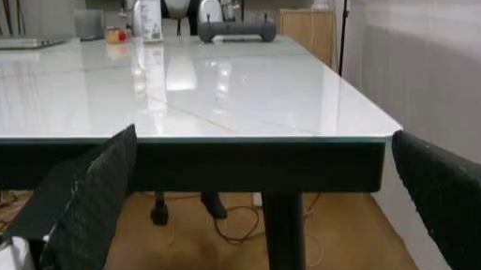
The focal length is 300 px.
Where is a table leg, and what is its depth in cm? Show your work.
Pixel: (284, 217)
Opposite edges: (269, 267), (304, 263)
Size in pixels = √((304 - 269)² + (267 - 263)²) = 35 px
Actual size ≈ 4.4 cm
Depth = focal length × actual size / size in pixels = 300 × 4.4 / 35 = 37.7 cm
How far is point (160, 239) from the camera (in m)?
1.519
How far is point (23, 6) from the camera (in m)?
2.583
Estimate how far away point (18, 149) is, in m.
0.273
